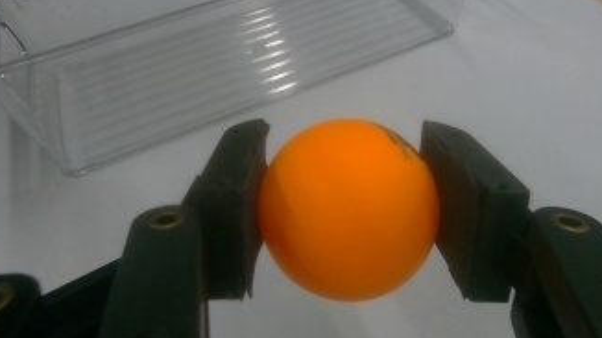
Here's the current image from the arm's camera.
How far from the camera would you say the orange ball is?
7.5 cm

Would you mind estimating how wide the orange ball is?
3.7 cm

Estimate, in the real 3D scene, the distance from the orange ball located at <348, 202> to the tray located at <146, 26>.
13.0 cm

